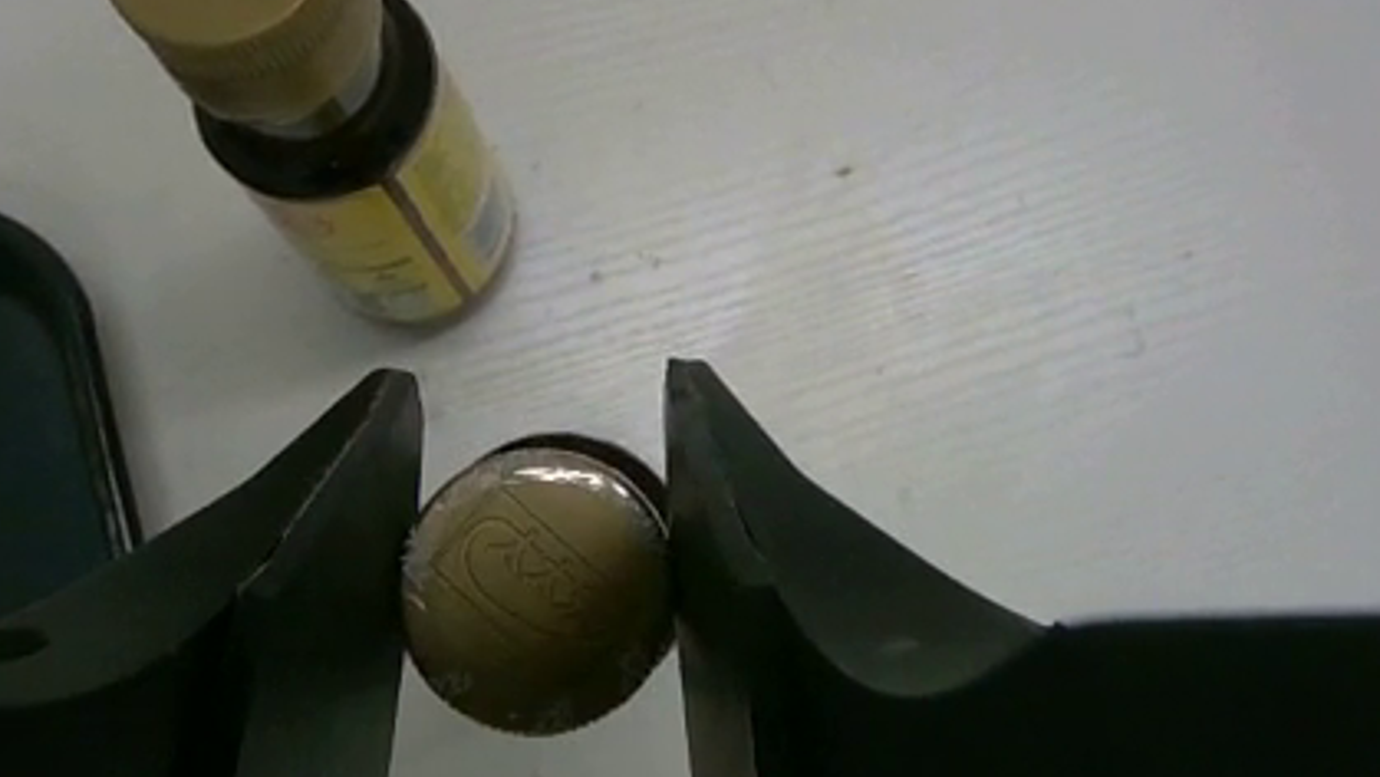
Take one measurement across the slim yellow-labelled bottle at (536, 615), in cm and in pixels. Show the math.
Actual size ≈ 2.8 cm
Opposite edges: (526, 439), (544, 735)
Size in the image = √((544 - 526)² + (735 - 439)²) = 297 px
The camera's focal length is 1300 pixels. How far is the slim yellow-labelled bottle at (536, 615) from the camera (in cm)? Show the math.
Depth = focal length · actual size / size in the image = 1300 · 2.8 / 297 = 12.3 cm
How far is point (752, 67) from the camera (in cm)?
29.9
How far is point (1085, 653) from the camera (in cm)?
3.4
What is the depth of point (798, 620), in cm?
7.6
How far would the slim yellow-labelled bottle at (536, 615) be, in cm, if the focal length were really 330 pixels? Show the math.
Depth = focal length · actual size / size in the image = 330 · 2.8 / 297 = 3.1 cm
